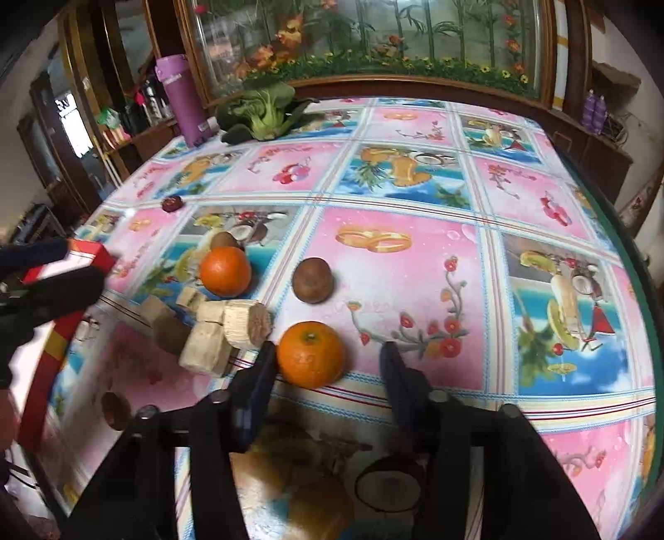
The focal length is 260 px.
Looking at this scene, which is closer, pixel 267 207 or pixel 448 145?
pixel 267 207

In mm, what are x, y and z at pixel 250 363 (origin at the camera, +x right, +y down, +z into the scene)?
(-43, 46, 132)

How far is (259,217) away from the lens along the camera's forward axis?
21.1cm

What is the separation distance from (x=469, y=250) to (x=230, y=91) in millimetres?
1474

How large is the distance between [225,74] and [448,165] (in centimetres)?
142.9

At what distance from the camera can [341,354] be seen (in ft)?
0.367

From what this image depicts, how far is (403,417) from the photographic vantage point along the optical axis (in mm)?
77

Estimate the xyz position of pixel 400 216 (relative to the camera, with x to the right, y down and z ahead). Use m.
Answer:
(0.056, -0.050, 0.189)

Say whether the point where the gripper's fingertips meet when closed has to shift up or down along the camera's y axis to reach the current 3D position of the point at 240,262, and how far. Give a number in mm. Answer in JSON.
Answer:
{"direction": "up", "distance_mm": 47}

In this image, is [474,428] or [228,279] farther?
[228,279]

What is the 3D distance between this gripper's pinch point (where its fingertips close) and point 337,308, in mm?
28

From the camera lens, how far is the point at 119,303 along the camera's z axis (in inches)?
6.92

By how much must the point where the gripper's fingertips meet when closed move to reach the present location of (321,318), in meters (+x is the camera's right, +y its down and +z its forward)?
(-0.005, -0.015, 0.015)

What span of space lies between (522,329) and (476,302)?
3.5cm

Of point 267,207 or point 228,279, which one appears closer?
point 228,279

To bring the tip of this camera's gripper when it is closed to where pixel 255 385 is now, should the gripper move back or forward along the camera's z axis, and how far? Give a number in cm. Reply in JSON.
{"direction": "back", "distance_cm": 4.5}

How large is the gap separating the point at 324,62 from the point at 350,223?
1.208 metres

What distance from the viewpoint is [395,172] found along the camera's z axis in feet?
0.763

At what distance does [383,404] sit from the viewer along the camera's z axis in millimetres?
110

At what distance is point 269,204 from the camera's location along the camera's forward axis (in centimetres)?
22.1

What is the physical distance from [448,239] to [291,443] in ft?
0.534

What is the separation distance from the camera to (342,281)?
0.519 ft

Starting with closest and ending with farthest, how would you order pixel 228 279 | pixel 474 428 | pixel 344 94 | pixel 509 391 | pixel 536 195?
pixel 474 428, pixel 509 391, pixel 228 279, pixel 536 195, pixel 344 94

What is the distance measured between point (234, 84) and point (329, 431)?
1527 millimetres

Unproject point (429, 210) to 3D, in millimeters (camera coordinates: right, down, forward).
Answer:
(81, -57, 190)

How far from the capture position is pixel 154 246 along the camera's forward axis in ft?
0.711

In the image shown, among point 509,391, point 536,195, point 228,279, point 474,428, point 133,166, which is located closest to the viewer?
point 474,428
